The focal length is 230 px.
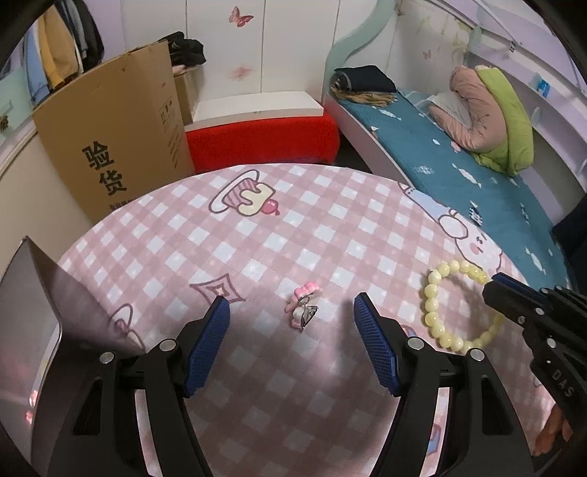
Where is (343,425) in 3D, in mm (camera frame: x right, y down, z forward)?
(28, 95, 88)

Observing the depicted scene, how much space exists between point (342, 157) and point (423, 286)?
4.333ft

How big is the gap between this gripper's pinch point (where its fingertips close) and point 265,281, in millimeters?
19

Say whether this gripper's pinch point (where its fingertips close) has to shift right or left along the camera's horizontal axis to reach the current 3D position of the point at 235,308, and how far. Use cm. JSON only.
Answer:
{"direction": "left", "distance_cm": 3.1}

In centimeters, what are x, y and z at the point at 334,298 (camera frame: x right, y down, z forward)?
(2.6, 3.2, 13.0)

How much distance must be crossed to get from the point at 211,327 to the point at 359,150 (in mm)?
1059

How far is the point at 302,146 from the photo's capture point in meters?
1.093

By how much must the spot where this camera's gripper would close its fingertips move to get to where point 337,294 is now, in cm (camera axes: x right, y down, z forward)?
(2.8, -0.5, 0.1)

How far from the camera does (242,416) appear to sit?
0.090m

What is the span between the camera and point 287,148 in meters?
1.080

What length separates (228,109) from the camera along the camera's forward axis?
949 mm

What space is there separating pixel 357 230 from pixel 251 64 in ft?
4.195

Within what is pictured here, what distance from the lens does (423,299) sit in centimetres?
13.0

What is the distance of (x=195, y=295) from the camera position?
0.126 meters

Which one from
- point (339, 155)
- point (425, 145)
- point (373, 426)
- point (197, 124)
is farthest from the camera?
point (339, 155)

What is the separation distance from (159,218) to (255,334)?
0.116 m

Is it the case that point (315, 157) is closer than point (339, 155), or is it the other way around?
point (315, 157)

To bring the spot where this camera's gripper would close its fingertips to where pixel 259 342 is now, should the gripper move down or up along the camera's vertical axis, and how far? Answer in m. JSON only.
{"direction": "down", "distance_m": 0.018}

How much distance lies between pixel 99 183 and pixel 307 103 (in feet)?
3.333

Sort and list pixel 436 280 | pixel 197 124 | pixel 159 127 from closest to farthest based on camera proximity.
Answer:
pixel 436 280, pixel 159 127, pixel 197 124

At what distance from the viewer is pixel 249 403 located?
3.73 inches

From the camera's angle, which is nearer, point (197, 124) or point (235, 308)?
point (235, 308)

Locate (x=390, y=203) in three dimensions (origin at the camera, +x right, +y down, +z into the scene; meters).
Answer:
(0.085, -0.035, 0.177)

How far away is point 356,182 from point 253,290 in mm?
127

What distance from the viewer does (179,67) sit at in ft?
2.135

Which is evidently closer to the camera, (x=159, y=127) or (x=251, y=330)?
(x=251, y=330)

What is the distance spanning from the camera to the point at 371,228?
0.526ft
